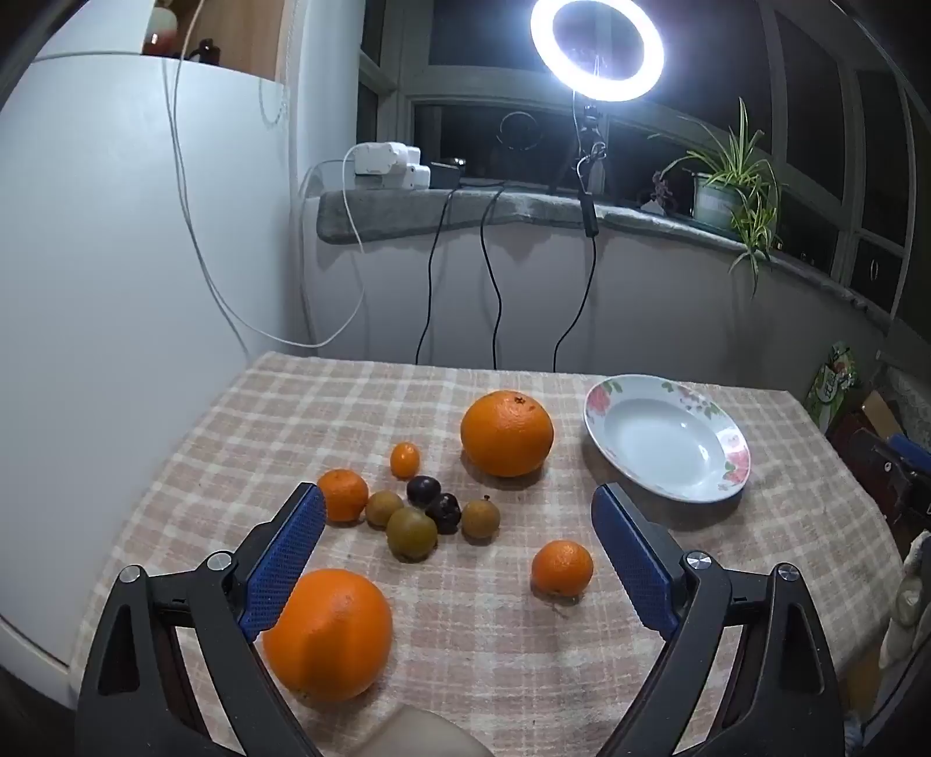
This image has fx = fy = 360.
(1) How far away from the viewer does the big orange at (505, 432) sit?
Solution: approx. 0.256 meters
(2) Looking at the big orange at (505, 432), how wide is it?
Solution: approx. 0.071 meters
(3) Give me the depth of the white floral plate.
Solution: approx. 0.317 meters
